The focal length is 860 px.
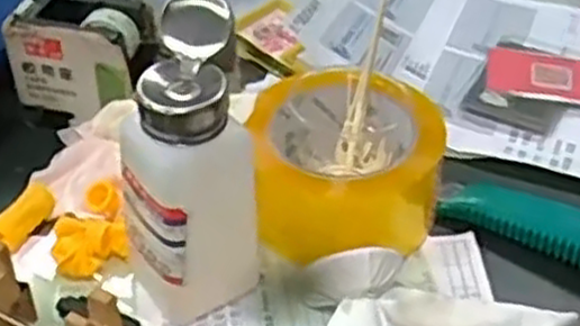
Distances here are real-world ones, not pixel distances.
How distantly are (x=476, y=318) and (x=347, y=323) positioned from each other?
0.065 metres

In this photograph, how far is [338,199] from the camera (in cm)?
43.5

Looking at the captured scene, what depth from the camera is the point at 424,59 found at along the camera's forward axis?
59.0cm

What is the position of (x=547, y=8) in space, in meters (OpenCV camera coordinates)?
(0.193, -0.116, 0.646)

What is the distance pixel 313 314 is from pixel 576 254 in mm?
145

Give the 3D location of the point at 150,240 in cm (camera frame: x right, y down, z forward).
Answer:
(-6.5, 3.6, 39.6)

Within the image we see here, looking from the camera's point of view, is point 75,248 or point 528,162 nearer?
point 75,248

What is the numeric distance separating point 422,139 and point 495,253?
0.075 m

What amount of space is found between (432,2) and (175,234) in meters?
0.343

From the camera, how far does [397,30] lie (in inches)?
24.31

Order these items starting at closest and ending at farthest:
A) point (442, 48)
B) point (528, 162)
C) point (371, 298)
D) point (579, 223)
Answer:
point (371, 298)
point (579, 223)
point (528, 162)
point (442, 48)

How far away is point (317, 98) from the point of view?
0.492 meters

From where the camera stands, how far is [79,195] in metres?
0.477

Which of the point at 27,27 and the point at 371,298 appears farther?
the point at 27,27

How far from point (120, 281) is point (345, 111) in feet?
0.526

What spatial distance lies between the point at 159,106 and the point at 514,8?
15.19 inches

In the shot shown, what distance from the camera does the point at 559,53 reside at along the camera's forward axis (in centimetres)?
61.1

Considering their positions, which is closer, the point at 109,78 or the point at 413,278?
the point at 413,278

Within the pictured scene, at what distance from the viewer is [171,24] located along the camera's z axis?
14.65 inches

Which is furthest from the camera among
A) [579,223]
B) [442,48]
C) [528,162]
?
[442,48]

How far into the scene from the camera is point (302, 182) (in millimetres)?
437

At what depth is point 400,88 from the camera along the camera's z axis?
0.471 metres

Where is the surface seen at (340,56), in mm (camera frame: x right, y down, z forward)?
(33, -69, 557)
